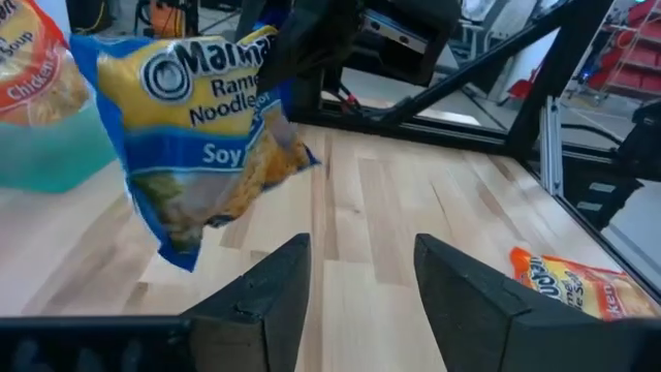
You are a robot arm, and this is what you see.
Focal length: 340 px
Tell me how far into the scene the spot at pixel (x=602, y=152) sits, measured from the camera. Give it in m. Roughly 0.570m.
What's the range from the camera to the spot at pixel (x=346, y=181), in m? Roughly 0.393m.
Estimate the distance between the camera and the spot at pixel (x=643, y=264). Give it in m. Roughly 0.356m.
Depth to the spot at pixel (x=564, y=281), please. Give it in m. Roughly 0.257m.
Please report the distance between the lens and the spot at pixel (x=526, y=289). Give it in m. Roughly 0.068m.
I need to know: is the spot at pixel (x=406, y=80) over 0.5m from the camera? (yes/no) No.
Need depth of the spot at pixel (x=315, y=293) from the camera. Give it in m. Roughly 0.251m.
